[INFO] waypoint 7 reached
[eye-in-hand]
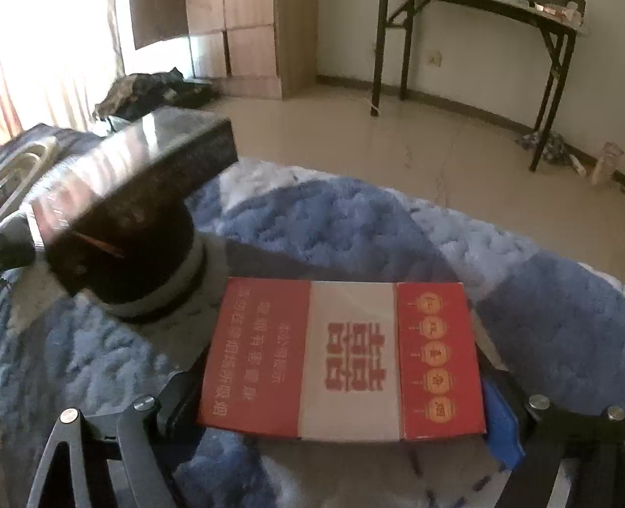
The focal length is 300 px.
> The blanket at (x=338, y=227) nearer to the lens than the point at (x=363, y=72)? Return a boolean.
True
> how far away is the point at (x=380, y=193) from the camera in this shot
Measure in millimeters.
172 millimeters
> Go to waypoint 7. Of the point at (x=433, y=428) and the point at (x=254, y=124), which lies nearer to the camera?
The point at (x=433, y=428)
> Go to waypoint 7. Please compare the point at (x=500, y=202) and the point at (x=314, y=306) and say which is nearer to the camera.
The point at (x=314, y=306)
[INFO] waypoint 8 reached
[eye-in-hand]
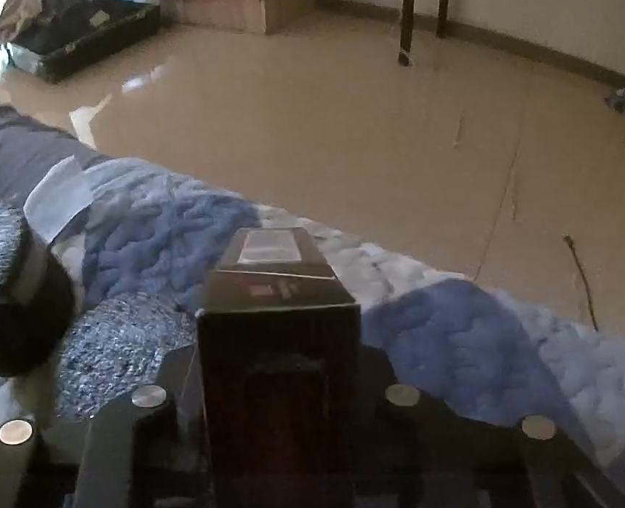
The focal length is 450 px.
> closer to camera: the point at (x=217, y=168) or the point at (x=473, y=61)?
The point at (x=217, y=168)
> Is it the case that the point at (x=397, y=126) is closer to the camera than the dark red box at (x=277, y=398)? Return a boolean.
False
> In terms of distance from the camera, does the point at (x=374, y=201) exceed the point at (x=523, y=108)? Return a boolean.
False
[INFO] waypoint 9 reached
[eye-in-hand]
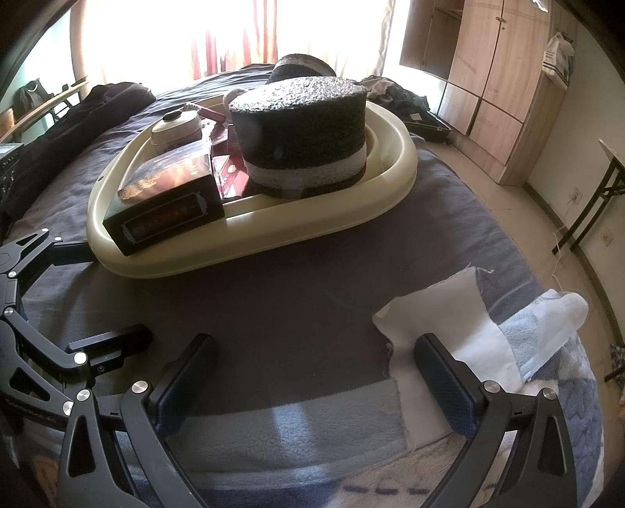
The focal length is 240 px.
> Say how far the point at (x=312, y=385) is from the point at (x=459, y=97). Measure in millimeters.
1902 millimeters
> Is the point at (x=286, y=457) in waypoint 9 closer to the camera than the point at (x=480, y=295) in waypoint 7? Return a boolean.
True
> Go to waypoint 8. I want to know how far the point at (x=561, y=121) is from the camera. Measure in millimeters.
1219 millimeters
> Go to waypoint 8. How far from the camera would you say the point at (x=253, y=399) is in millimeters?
73 millimeters
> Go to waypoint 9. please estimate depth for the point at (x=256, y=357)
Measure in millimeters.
102 millimeters
